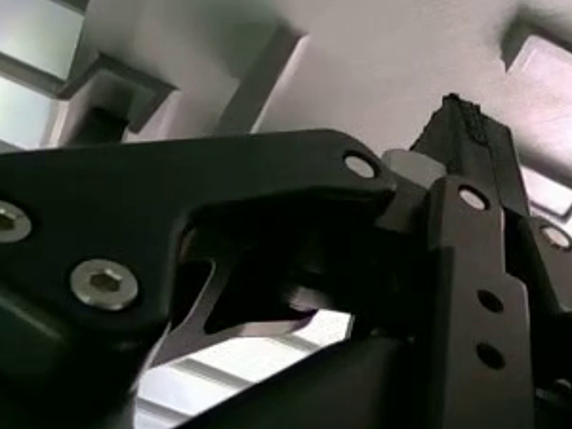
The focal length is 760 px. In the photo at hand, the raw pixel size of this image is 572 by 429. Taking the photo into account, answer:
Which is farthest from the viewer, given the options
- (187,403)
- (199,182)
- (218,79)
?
(187,403)

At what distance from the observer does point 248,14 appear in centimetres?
27.5

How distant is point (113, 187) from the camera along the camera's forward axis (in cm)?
9.3

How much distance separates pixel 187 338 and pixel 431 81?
7.65 inches

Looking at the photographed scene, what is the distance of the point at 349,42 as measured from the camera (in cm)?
27.3

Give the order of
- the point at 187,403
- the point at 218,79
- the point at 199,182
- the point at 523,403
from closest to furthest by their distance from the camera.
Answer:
the point at 523,403 → the point at 199,182 → the point at 218,79 → the point at 187,403

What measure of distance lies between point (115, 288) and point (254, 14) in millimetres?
211

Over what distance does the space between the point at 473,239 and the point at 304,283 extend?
2.6 cm

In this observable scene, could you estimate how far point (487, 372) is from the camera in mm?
82

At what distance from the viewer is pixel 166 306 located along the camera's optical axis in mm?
81

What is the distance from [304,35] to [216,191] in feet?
0.611

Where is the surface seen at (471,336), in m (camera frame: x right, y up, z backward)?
(0.022, -0.014, -0.087)

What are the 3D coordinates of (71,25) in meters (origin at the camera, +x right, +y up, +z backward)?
(-0.080, 0.071, -0.299)

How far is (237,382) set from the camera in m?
0.391

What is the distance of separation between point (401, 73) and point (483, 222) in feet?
0.555

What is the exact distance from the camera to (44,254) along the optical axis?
0.081 meters

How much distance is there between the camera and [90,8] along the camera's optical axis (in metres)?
0.288

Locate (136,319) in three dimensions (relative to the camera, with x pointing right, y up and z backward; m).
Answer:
(-0.014, -0.010, -0.078)

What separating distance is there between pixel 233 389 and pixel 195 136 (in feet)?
0.482

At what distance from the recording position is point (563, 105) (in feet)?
0.886

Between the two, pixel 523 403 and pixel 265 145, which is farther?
pixel 265 145

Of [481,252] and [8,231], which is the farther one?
[481,252]

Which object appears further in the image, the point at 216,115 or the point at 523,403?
the point at 216,115
